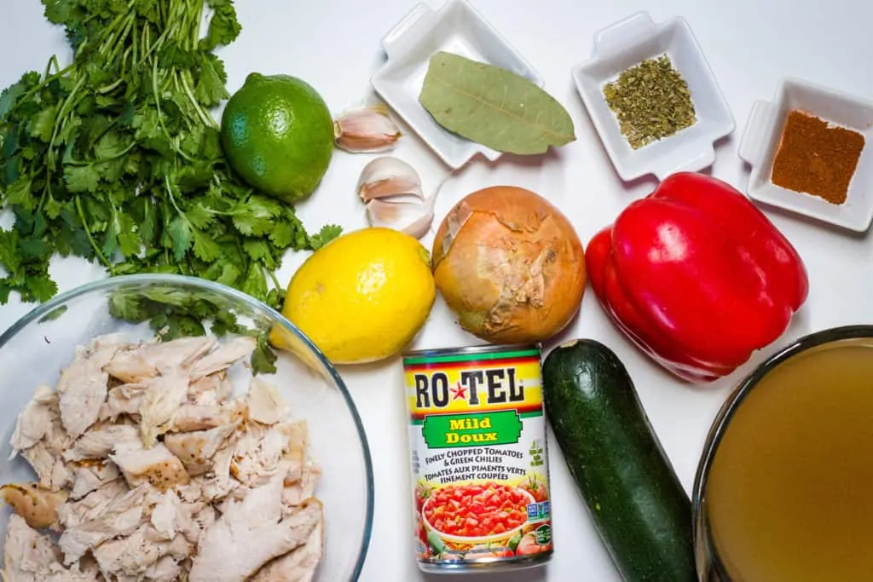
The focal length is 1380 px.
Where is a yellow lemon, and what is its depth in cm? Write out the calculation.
Location: (361, 296)
Edge pixels: (270, 339), (430, 261)
Size in the image = sqrt((430 - 270)**2 + (339 - 261)**2) = 178 px
True size ~ 8.1 cm
Distance from the camera = focal length * true size / size in the image = 1380 * 8.1 / 178 = 62.8 cm
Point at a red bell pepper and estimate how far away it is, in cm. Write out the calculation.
Location: (696, 277)
Edge pixels: (597, 233), (789, 319)
Size in the image = sqrt((789 - 597)**2 + (319 - 233)**2) = 210 px
True size ~ 9.7 cm
Distance from the camera = focal length * true size / size in the image = 1380 * 9.7 / 210 = 63.7 cm
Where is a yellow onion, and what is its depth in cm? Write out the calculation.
Location: (509, 264)
Edge pixels: (464, 198), (556, 332)
Size in the image = sqrt((556 - 464)**2 + (332 - 198)**2) = 163 px
True size ~ 7.5 cm
Distance from the camera = focal length * true size / size in the image = 1380 * 7.5 / 163 = 63.5 cm
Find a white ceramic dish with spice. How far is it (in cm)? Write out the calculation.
Location: (686, 63)
Edge pixels: (616, 23), (691, 169)
Size in the image = sqrt((691 - 616)**2 + (169 - 23)**2) = 164 px
True size ~ 8.0 cm
Distance from the camera = focal length * true size / size in the image = 1380 * 8.0 / 164 = 67.3 cm
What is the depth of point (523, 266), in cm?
62.7
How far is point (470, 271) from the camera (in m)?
0.630
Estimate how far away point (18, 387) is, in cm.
64.3
